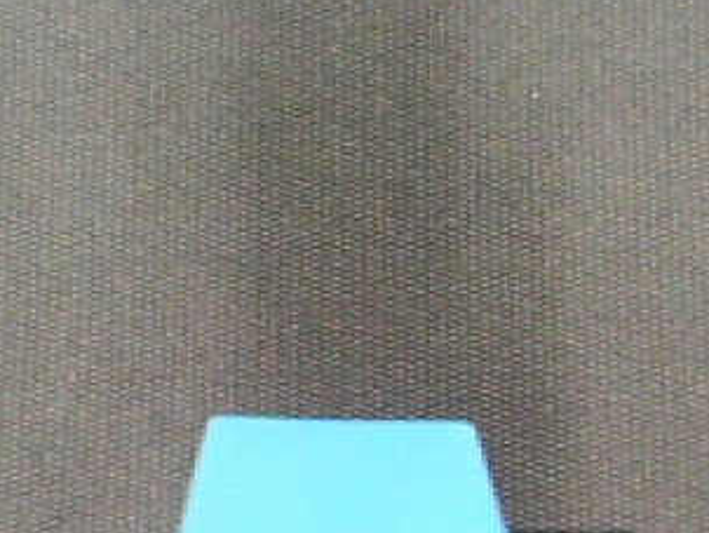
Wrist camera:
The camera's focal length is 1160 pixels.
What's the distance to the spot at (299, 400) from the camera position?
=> 25.2 cm
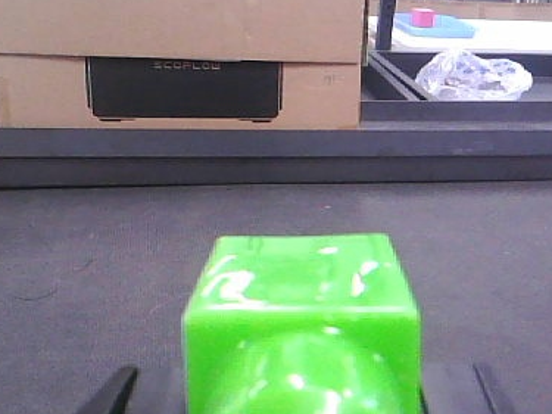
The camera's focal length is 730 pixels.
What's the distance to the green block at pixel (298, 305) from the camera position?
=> 9.4 cm
